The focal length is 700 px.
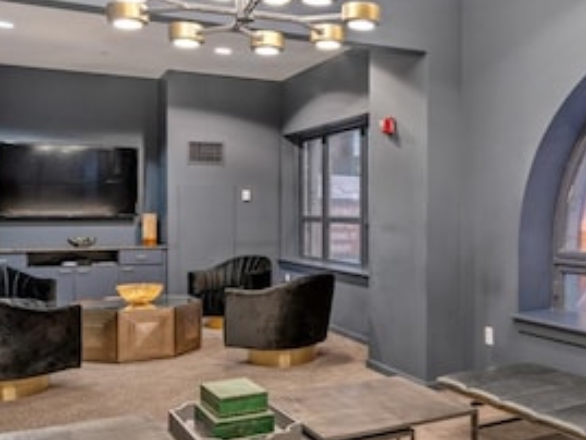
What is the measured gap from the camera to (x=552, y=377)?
351cm

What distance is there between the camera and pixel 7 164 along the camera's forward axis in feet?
28.1

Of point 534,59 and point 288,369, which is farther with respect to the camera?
point 288,369

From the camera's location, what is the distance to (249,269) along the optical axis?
7544mm

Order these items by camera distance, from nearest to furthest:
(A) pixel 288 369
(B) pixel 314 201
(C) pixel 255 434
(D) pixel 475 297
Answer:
(C) pixel 255 434, (D) pixel 475 297, (A) pixel 288 369, (B) pixel 314 201

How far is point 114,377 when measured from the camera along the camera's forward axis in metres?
5.74

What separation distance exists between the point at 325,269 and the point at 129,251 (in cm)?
228

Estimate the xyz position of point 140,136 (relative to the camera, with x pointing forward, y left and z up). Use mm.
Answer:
(9117, 1791, 1042)

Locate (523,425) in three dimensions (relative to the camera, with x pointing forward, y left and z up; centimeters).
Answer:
(392, -134, -119)

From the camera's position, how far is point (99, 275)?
8.22 metres

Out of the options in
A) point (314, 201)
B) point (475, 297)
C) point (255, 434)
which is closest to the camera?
point (255, 434)

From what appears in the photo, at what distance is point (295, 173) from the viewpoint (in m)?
8.67

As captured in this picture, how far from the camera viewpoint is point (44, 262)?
27.2ft

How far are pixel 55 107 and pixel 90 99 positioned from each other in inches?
15.2

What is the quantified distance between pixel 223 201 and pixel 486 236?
450 centimetres

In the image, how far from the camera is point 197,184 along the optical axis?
27.9ft

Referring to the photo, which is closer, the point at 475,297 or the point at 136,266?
the point at 475,297

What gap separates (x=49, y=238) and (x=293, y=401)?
6.39m

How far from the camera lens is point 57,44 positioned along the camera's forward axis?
24.2 ft

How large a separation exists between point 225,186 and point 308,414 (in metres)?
5.97

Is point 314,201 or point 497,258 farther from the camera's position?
point 314,201

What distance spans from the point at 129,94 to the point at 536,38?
6019 mm

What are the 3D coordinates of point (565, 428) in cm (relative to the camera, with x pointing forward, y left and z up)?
(282, -115, -88)
